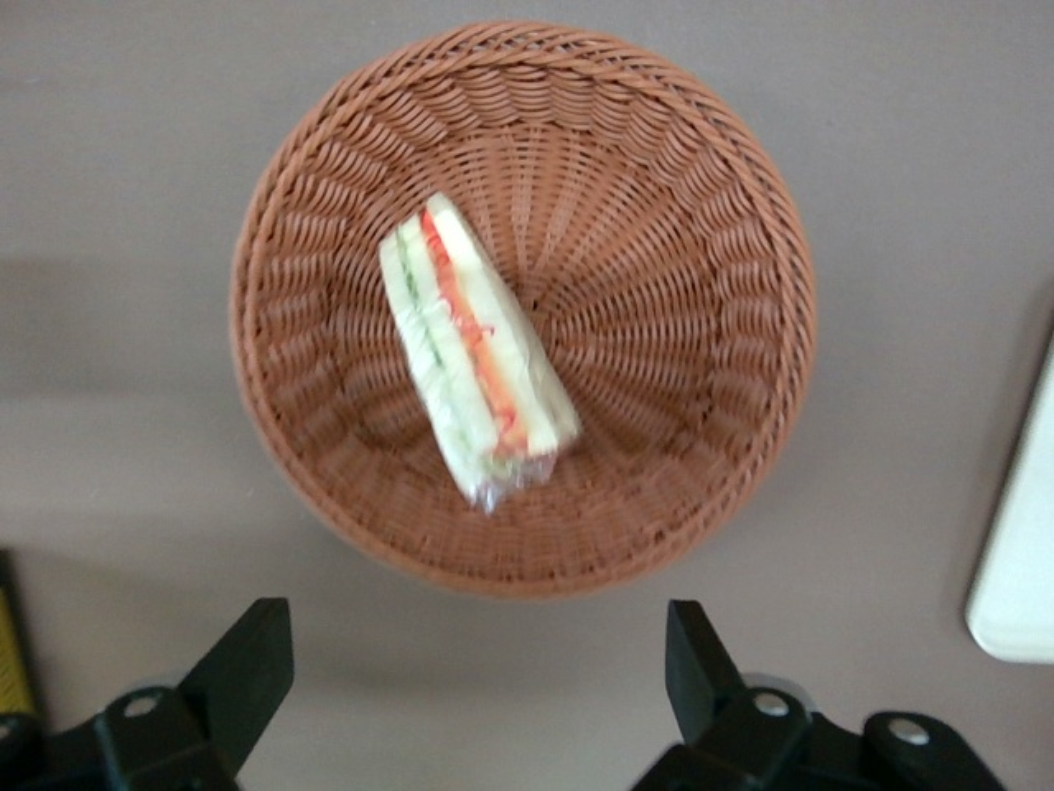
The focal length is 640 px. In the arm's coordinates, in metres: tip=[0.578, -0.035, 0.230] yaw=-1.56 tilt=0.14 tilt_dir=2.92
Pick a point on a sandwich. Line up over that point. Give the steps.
Sandwich: pixel (475, 376)
Spot straight below the gripper: (508, 454)
Gap right in the picture ≈ -0.016 m
Gap up in the picture ≈ 0.028 m
Picture right, in the arm's axes = (cos(yaw), sin(yaw)) = (cos(-1.56), sin(-1.56)) = (0.011, -1.000)
Picture up, in the arm's axes = (-sin(yaw), cos(yaw)) = (1.000, 0.011)
Move = gap right × picture right + gap up × picture up = -0.016 × (0.011, -1.000) + 0.028 × (1.000, 0.011) = (0.028, 0.016) m
Target = tip + move = (0.578, -0.035) + (0.028, 0.016) = (0.606, -0.019) m
Distance to move = √(0.028² + 0.016²) = 0.032 m
Lined up to begin with (within 0.02 m)? 0.032 ≥ 0.02, so no
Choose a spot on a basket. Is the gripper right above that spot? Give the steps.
Basket: pixel (708, 330)
Spot straight below the gripper: (508, 454)
Gap right in the picture ≈ 0.106 m
Gap up in the picture ≈ 0.031 m
Picture right, in the arm's axes = (cos(yaw), sin(yaw)) = (cos(-1.56), sin(-1.56)) = (0.011, -1.000)
Picture up, in the arm's axes = (-sin(yaw), cos(yaw)) = (1.000, 0.011)
Move = gap right × picture right + gap up × picture up = 0.106 × (0.011, -1.000) + 0.031 × (1.000, 0.011) = (0.032, -0.106) m
Target = tip + move = (0.578, -0.035) + (0.032, -0.106) = (0.610, -0.141) m
Distance to move = √(0.032² + (-0.106)²) = 0.111 m
Lined up (within 0.02 m)? 0.111 ≥ 0.02, so no
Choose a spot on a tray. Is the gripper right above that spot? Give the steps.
Tray: pixel (1020, 562)
Spot straight below the gripper: (508, 454)
Gap right in the picture ≈ 0.324 m
Gap up in the picture ≈ -0.127 m
Picture right, in the arm's axes = (cos(yaw), sin(yaw)) = (cos(-1.56), sin(-1.56)) = (0.011, -1.000)
Picture up, in the arm's axes = (-sin(yaw), cos(yaw)) = (1.000, 0.011)
Move = gap right × picture right + gap up × picture up = 0.324 × (0.011, -1.000) + (-0.127) × (1.000, 0.011) = (-0.123, -0.325) m
Target = tip + move = (0.578, -0.035) + (-0.123, -0.325) = (0.455, -0.360) m
Distance to move = √((-0.123)² + (-0.325)²) = 0.347 m
Lined up (within 0.02 m)? 0.347 ≥ 0.02, so no
